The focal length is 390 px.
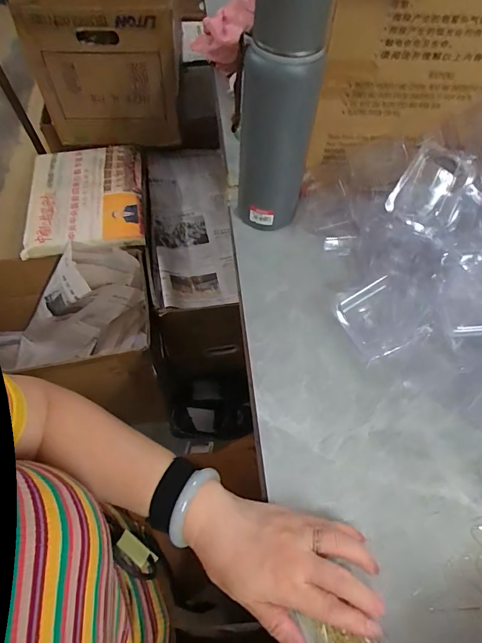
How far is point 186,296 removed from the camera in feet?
3.019

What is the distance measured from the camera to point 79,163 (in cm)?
103.4

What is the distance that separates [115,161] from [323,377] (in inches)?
34.90

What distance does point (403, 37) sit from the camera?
1.377ft

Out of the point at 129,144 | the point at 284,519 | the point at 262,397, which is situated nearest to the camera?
the point at 284,519

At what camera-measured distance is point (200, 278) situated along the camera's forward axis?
3.131ft

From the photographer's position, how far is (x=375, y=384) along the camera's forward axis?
0.439 metres

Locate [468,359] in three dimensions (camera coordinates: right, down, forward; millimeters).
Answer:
(260, 43, 446)

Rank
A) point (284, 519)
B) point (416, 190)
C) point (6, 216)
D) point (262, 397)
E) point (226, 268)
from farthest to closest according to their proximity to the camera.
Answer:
point (6, 216), point (226, 268), point (416, 190), point (262, 397), point (284, 519)

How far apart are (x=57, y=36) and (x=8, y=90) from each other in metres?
0.221

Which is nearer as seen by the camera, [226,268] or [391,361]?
[391,361]

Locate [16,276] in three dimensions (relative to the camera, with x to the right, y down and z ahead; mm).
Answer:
(-567, -113, 987)

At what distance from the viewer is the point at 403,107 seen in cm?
48.4

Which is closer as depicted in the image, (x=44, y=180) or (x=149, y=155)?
(x=44, y=180)

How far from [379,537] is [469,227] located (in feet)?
1.164

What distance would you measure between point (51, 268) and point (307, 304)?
732 millimetres

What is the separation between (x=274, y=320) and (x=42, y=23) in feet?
2.948

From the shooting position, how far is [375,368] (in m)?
0.449

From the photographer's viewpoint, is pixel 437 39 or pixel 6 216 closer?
pixel 437 39

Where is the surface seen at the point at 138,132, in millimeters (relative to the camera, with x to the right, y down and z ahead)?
(-288, -529, 1096)

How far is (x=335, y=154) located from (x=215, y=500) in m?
0.466

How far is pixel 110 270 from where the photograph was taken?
36.58 inches

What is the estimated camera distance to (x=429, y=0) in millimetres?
392
